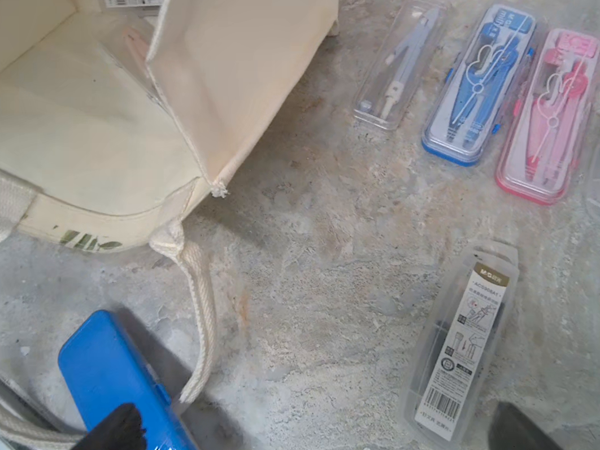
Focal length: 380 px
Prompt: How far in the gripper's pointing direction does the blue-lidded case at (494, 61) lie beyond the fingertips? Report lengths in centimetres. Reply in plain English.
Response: Moving straight along its axis, the tool tip reaches the level of the blue-lidded case at (494, 61) after 28.1 centimetres.

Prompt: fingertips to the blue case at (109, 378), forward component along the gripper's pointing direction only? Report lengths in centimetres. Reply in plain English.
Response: The remaining forward travel before the fingers are even with the blue case at (109, 378) is 12.3 centimetres.

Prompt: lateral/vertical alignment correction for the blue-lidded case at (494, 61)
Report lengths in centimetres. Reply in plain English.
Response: Depth aside, aligning with the blue-lidded case at (494, 61) needs a move of 15.4 centimetres right and 4.0 centimetres up.

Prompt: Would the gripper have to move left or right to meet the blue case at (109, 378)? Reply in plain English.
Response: To bring the tool in line with the blue case at (109, 378), nudge it left.

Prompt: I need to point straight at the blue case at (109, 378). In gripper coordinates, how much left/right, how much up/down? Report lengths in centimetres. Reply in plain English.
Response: In the gripper frame, pointing the fingers straight at the blue case at (109, 378) calls for a shift of 14.4 centimetres left and 13.9 centimetres down.

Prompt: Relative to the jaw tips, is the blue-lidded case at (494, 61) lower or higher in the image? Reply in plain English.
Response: The blue-lidded case at (494, 61) is higher in the image.

